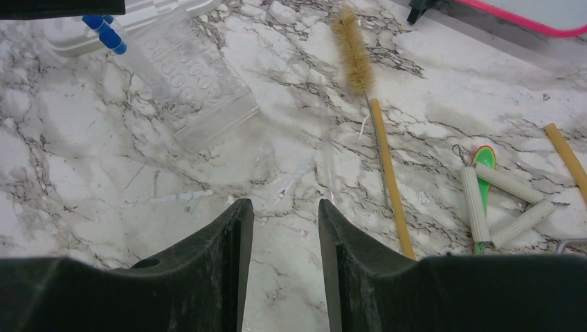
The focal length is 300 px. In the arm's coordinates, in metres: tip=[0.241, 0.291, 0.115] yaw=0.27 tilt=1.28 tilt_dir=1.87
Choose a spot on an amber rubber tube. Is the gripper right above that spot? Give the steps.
Amber rubber tube: pixel (376, 108)
Going straight down, the gripper lands at: (302, 240)
Error right in the image ≈ 0.069 m
Error up in the image ≈ 0.111 m
Image right, in the arm's axes = (cos(yaw), sin(yaw)) = (cos(0.27), sin(0.27)) = (0.964, 0.267)
Image up, in the arm's axes = (-sin(yaw), cos(yaw)) = (-0.267, 0.964)
Move = error right × image right + error up × image up = 0.069 × (0.964, 0.267) + 0.111 × (-0.267, 0.964) = (0.037, 0.125) m
New position = tip + move = (0.241, 0.291) + (0.037, 0.125) = (0.278, 0.416) m
Distance to move = √(0.037² + 0.125²) = 0.130 m
Lined up (within 0.02 m)? 0.130 ≥ 0.02, so no
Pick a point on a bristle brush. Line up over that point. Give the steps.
Bristle brush: pixel (359, 74)
Going straight down, the gripper lands at: (302, 240)
Error right in the image ≈ 0.055 m
Error up in the image ≈ 0.136 m
Image right, in the arm's axes = (cos(yaw), sin(yaw)) = (cos(0.27), sin(0.27)) = (0.964, 0.267)
Image up, in the arm's axes = (-sin(yaw), cos(yaw)) = (-0.267, 0.964)
Move = error right × image right + error up × image up = 0.055 × (0.964, 0.267) + 0.136 × (-0.267, 0.964) = (0.017, 0.146) m
New position = tip + move = (0.241, 0.291) + (0.017, 0.146) = (0.258, 0.437) m
Distance to move = √(0.017² + 0.146²) = 0.147 m
Already lined up (within 0.02 m)? 0.147 ≥ 0.02, so no
